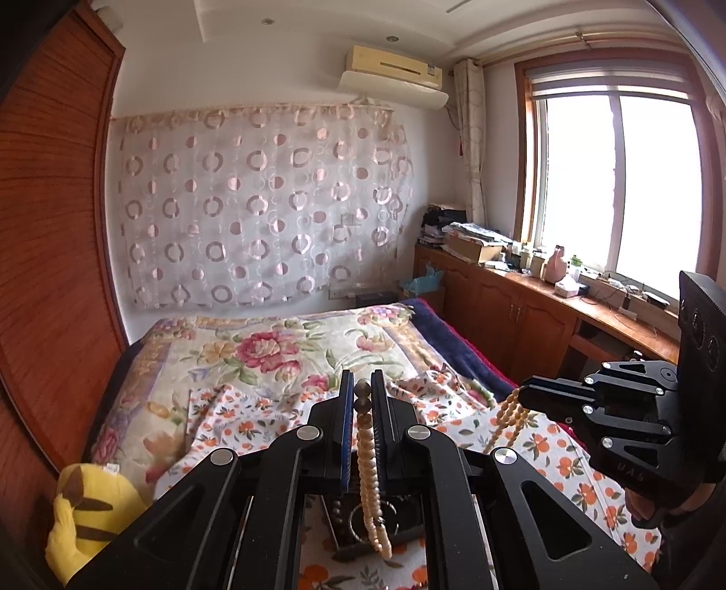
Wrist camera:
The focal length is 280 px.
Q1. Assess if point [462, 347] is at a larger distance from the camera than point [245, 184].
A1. no

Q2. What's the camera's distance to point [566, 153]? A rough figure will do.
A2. 1.3 meters

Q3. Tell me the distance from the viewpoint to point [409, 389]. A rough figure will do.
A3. 0.9 meters

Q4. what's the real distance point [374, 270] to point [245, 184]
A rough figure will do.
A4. 1.2 meters

